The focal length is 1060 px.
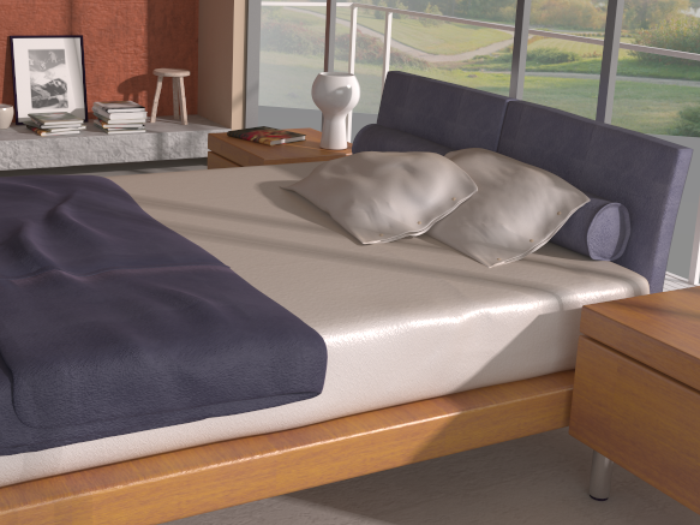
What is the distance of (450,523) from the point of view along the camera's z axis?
291cm

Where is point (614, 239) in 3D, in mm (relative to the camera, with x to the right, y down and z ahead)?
(822, -72, 3325)

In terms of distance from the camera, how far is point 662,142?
3.31m

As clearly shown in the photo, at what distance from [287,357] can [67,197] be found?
4.66ft

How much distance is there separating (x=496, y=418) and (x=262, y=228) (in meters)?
1.04

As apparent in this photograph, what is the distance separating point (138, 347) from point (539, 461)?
4.68 ft

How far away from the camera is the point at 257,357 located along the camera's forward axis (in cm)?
253

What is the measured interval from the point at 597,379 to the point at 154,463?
47.7 inches

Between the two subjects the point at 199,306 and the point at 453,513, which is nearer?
the point at 199,306

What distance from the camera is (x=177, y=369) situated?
242 centimetres

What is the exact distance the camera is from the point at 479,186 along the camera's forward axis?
353 centimetres

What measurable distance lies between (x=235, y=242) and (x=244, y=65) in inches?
144

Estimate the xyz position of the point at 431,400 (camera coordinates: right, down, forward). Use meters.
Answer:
(0.22, 0.37, 2.91)

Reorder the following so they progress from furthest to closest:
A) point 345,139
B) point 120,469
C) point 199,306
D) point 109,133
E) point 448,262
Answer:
1. point 109,133
2. point 345,139
3. point 448,262
4. point 199,306
5. point 120,469

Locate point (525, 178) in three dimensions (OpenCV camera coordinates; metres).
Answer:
(0.57, -0.27, 3.46)

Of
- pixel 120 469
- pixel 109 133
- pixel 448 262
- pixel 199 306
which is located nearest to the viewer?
pixel 120 469

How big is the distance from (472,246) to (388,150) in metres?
1.00

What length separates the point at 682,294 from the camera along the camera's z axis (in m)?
3.07

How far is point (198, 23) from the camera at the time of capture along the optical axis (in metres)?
7.14

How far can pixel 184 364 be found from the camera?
243 cm

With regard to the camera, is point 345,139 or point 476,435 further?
point 345,139

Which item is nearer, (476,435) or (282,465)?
(282,465)

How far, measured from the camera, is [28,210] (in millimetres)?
3445
